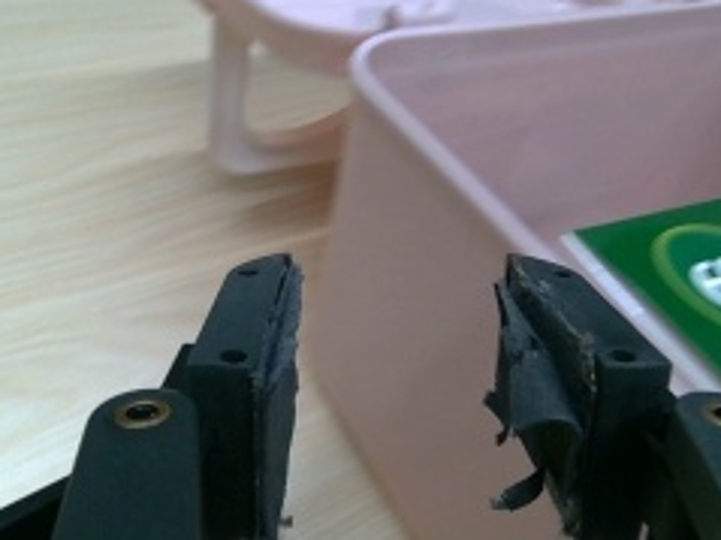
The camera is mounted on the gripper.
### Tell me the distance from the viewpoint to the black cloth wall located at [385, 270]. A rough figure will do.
This photo doesn't show any black cloth wall.

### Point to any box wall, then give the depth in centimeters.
[414, 369], 18 centimetres

